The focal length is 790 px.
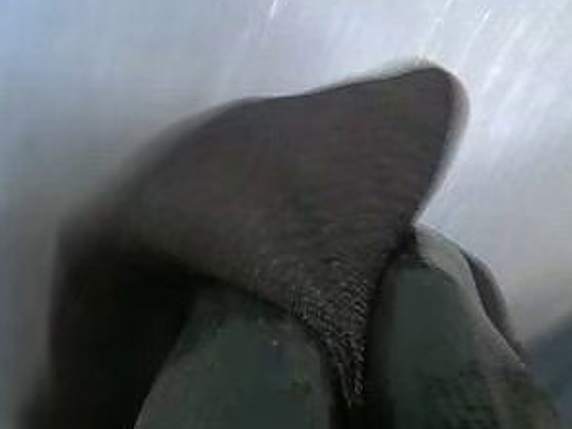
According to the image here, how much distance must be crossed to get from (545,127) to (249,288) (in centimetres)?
11.9

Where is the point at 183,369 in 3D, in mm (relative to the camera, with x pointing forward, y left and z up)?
(66, 9, -13)

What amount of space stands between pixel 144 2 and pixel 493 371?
68 millimetres

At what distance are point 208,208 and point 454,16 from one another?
73 mm

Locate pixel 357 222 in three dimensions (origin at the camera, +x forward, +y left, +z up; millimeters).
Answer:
(78, -7, -1)

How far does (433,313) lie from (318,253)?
0.012m

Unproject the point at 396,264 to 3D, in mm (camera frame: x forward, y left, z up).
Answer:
(74, -10, -5)

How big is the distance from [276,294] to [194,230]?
1.7cm

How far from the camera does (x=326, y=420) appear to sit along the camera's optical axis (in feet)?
0.206

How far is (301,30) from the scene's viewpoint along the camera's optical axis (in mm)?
118

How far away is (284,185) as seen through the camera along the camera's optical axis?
0.283ft

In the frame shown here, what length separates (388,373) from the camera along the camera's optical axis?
0.216 ft

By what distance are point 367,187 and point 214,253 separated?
0.066 ft

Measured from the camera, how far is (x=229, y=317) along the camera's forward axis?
0.068 metres

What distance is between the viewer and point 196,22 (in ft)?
0.358

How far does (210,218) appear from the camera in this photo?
8.3 cm

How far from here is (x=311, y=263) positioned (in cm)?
7.2

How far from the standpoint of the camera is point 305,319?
0.069 m
